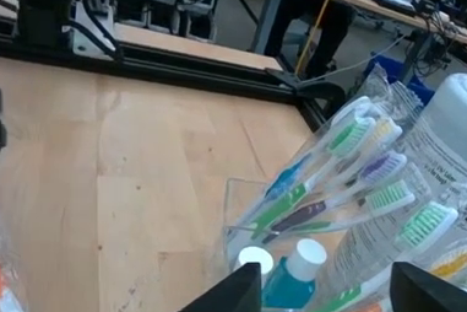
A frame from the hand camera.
left or right from the jaws to the toothbrush at pixel (x=9, y=306) ... Left
approach-axis distance from the jaw tips to the toothbrush at pixel (x=9, y=306) ... 131 millimeters
vertical fingertip jog to the toothbrush at pixel (x=9, y=306) in wrist frame ... Down 99 millimeters
